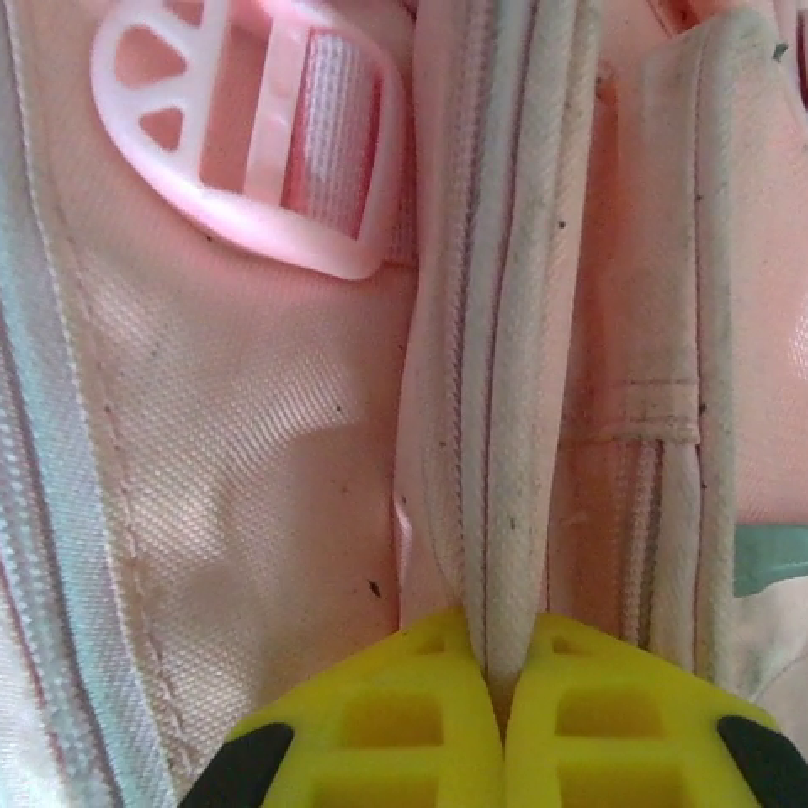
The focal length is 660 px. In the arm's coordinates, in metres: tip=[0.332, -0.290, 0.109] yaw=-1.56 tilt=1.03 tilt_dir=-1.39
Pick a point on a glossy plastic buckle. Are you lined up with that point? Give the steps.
Glossy plastic buckle: at (249, 143)
Going straight down, the gripper lands at: (393, 606)
Gap right in the picture ≈ -0.009 m
Gap up in the picture ≈ 0.068 m
Picture right, in the arm's axes = (cos(yaw), sin(yaw)) = (cos(-1.56), sin(-1.56)) = (0.011, -1.000)
Picture up, in the arm's axes = (-sin(yaw), cos(yaw)) = (1.000, 0.011)
Move = gap right * picture right + gap up * picture up = -0.009 * (0.011, -1.000) + 0.068 * (1.000, 0.011) = (0.068, 0.010) m
Target = tip + move = (0.332, -0.290) + (0.068, 0.010) = (0.400, -0.280) m
Distance to move = sqrt(0.068^2 + 0.010^2) = 0.069 m
Lined up (within 0.02 m)? 0.069 >= 0.02, so no
